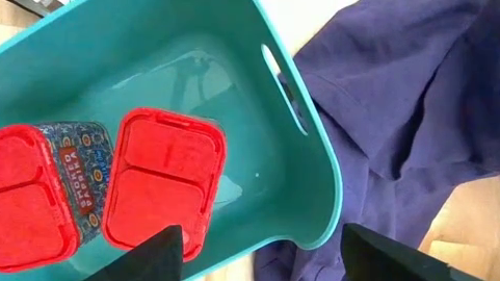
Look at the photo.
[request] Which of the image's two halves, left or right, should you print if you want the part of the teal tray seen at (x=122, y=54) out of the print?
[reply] right
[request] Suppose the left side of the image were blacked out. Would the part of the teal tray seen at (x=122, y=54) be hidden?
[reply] yes
